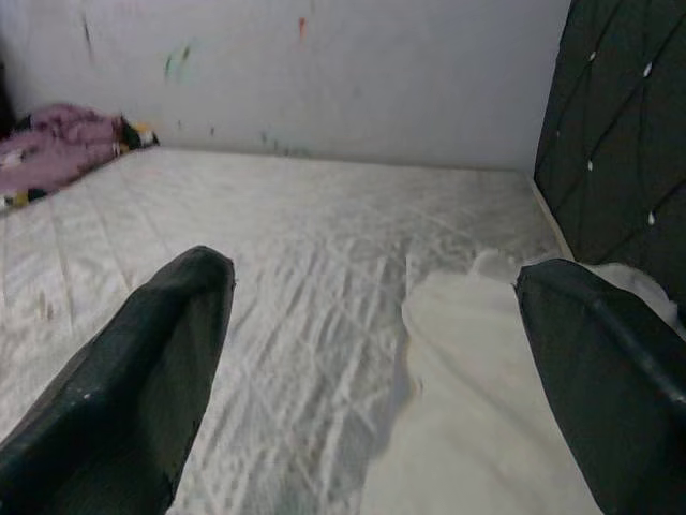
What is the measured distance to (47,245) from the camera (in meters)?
0.933

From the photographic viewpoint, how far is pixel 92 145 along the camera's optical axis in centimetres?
142.9

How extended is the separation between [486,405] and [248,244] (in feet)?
2.171

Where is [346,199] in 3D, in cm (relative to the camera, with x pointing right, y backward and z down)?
(1.2, -113.5, -14.0)

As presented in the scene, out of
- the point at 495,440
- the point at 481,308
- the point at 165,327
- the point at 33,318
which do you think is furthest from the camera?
the point at 33,318

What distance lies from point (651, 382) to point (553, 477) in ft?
0.969

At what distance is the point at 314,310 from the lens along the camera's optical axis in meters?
0.731

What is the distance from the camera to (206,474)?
1.569 ft

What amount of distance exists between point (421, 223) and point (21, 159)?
1216 millimetres

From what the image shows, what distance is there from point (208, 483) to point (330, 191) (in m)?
0.830

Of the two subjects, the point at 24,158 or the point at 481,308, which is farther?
the point at 24,158

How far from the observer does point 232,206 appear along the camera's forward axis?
3.603ft

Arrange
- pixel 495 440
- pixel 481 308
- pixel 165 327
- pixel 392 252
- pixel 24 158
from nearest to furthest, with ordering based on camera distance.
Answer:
pixel 165 327
pixel 495 440
pixel 481 308
pixel 392 252
pixel 24 158

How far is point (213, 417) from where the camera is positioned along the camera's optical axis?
1.779ft

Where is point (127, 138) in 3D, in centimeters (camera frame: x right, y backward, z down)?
(-72.7, -147.5, -38.5)

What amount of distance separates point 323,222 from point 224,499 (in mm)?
654

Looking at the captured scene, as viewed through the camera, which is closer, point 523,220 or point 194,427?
point 194,427

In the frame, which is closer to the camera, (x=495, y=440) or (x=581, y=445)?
(x=581, y=445)

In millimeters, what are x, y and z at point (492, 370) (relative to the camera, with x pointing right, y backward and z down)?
(138, -401, 108)

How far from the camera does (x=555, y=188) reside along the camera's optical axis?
102.4cm

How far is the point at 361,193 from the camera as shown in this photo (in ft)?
3.818

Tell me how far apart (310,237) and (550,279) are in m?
0.870

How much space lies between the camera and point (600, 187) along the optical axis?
0.772 m
